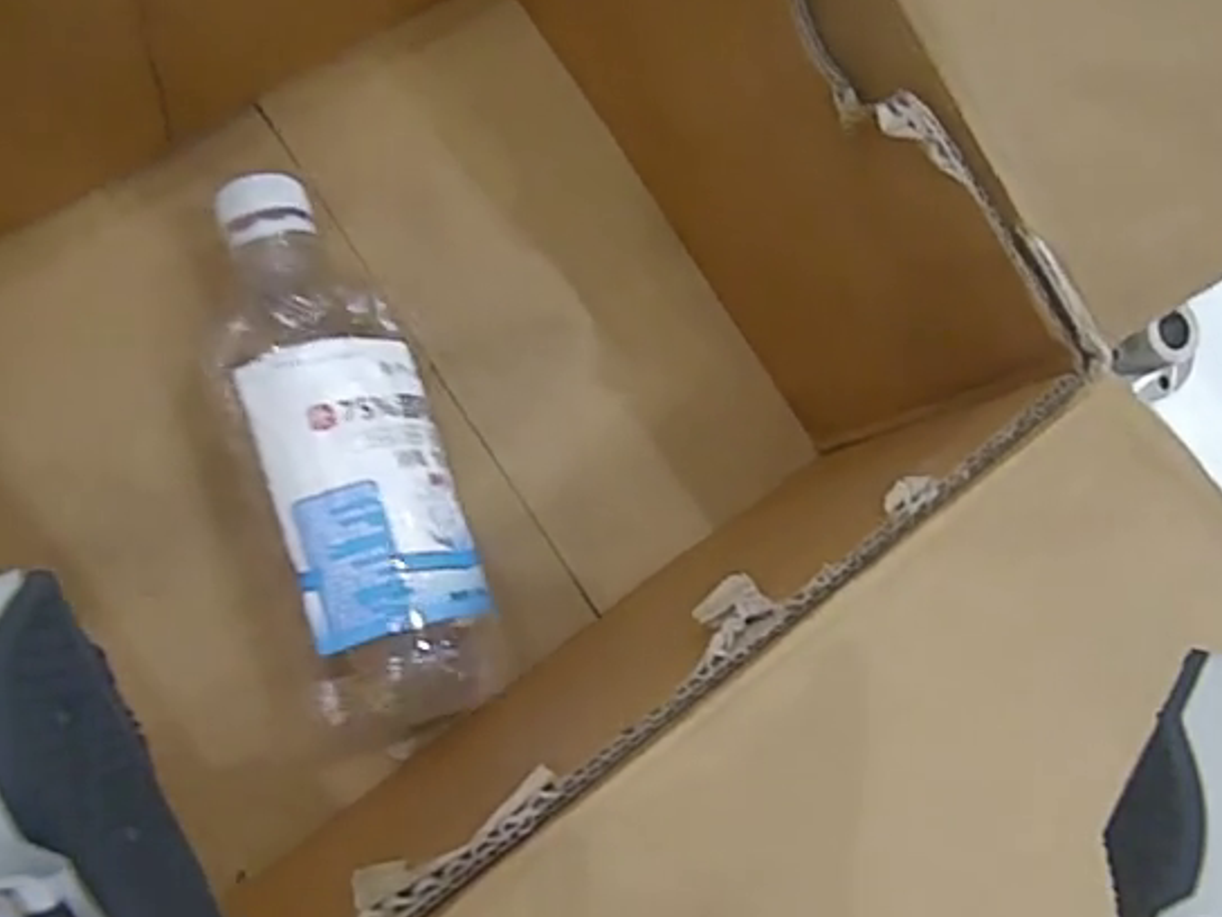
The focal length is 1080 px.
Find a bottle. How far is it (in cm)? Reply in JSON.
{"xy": [320, 365], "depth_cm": 32.2}
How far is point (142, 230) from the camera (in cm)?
36.5
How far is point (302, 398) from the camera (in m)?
0.319
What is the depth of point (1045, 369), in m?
0.306
